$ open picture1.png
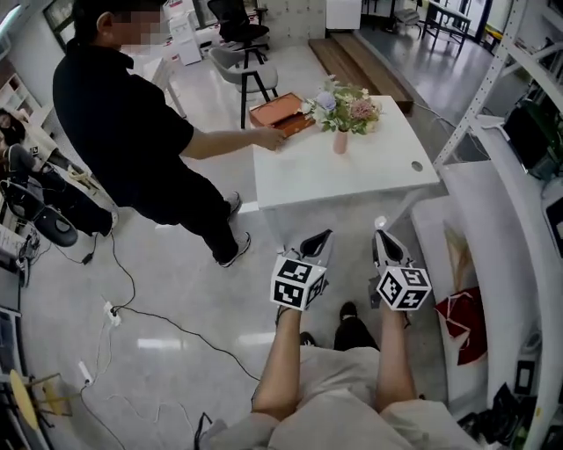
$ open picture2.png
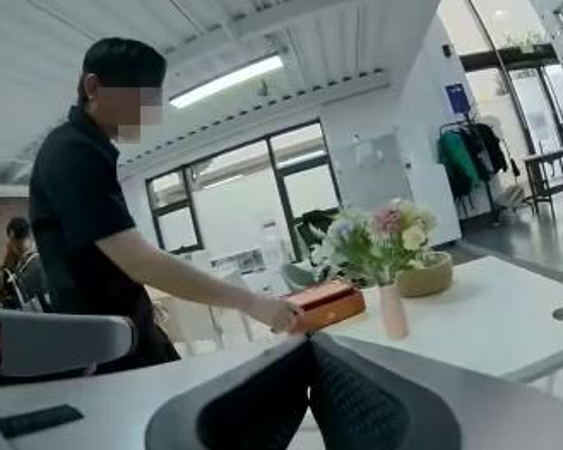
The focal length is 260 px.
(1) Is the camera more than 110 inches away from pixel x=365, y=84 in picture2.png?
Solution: Yes.
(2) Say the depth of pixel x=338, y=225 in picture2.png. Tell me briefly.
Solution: Close to 21.3 inches.
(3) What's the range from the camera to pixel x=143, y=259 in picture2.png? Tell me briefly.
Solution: Roughly 20.5 inches from the viewpoint.
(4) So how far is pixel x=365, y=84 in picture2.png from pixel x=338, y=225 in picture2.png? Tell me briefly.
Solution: Straight line: 147.3 inches.
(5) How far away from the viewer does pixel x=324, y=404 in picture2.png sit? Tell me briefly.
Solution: 3.7 inches, roughly.
